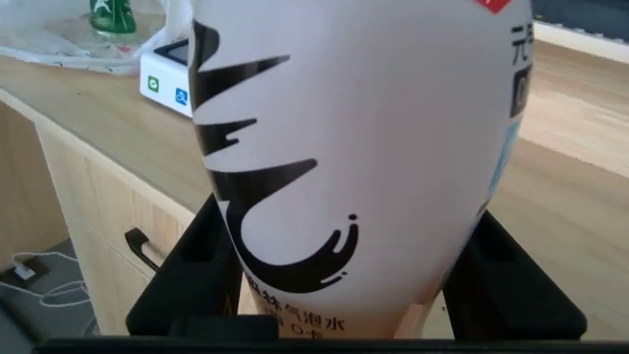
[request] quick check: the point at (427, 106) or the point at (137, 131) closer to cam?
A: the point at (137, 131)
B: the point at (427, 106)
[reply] B
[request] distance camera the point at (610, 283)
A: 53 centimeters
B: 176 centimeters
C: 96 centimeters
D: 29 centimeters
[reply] D
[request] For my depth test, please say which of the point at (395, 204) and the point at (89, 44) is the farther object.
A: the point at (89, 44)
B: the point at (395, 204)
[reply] A
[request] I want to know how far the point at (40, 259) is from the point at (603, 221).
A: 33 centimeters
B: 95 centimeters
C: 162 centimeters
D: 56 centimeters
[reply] C
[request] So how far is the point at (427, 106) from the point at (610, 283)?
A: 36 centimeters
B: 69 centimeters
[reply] A
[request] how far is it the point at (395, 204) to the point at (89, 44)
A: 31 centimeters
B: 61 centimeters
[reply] B
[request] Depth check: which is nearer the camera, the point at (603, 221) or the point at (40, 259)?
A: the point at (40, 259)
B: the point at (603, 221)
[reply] B
